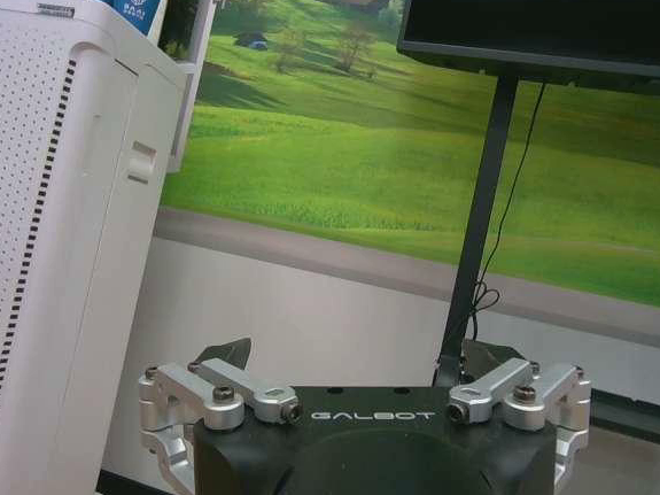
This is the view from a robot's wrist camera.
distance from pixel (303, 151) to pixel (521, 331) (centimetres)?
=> About 66.6 centimeters
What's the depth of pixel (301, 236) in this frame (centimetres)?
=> About 111.2 centimeters
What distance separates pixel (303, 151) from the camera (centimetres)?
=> About 112.0 centimeters
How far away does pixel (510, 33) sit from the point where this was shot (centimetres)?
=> About 79.8 centimeters
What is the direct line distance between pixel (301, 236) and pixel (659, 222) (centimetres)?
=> About 79.8 centimeters
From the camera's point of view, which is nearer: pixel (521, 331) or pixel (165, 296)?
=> Pixel (521, 331)
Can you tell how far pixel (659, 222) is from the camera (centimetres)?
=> About 95.3 centimeters
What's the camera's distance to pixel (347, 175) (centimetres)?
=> About 109.6 centimeters
